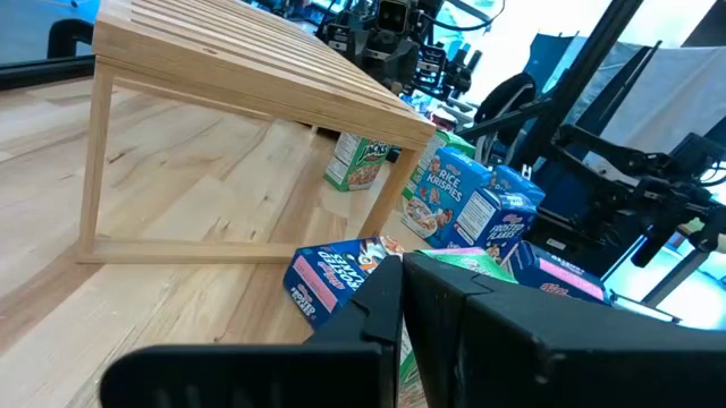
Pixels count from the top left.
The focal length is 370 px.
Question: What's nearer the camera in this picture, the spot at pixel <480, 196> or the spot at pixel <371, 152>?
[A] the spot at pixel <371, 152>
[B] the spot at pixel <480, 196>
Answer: [B] the spot at pixel <480, 196>

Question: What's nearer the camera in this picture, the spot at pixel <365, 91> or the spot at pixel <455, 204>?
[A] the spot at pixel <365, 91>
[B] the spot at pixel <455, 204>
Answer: [A] the spot at pixel <365, 91>

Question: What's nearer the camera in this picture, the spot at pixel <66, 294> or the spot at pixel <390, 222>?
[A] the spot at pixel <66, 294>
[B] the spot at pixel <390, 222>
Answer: [A] the spot at pixel <66, 294>

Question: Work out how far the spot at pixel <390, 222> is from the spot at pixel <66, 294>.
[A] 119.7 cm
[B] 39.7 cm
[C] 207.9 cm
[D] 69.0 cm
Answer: [B] 39.7 cm

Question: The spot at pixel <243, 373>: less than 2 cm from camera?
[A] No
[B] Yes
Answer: [A] No

